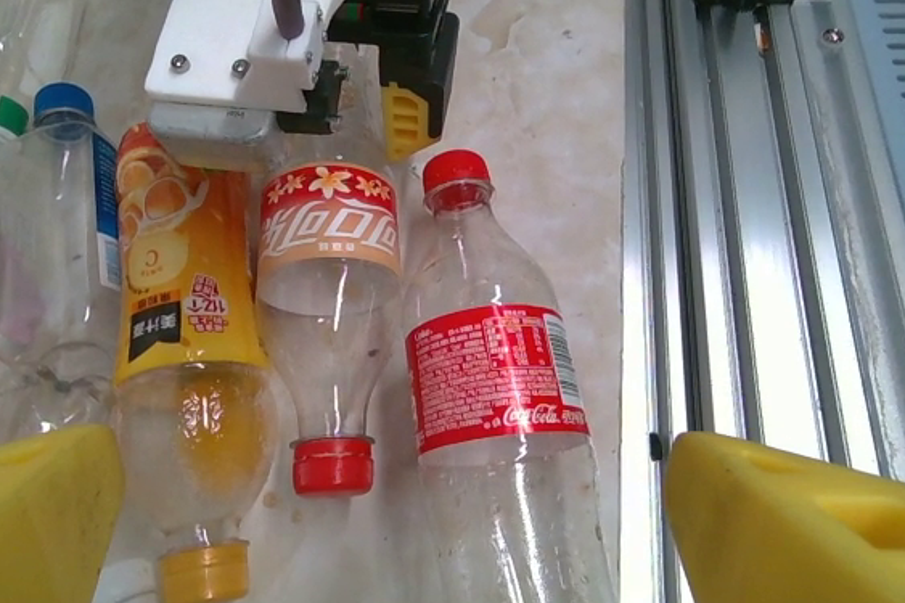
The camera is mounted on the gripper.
If the picture were gradually cropped from its right side, which of the metal rail located at (720, 161) or the flower-label bottle located at (331, 250) would survive longer? the flower-label bottle
With left and right reversed by mistake, which of the flower-label bottle located at (331, 250) or the metal rail located at (720, 161) would be picked as 'the one on the left'? the metal rail
Suppose you stand behind the camera facing the same way. Which shoulder, right or left, is the orange juice bottle located at (182, 306) closer to? left
If the camera were focused on the red-label cola bottle located at (495, 378), would switching to the metal rail located at (720, 161) mean focusing nearer? no
Should the photographer's focus distance for the metal rail located at (720, 161) be set farther or nearer compared with that for the red-label cola bottle located at (495, 378)? farther
To line the red-label cola bottle located at (495, 378) up vertically with the orange juice bottle located at (182, 306) in the picture, must the red-label cola bottle located at (495, 378) slide to the left? yes
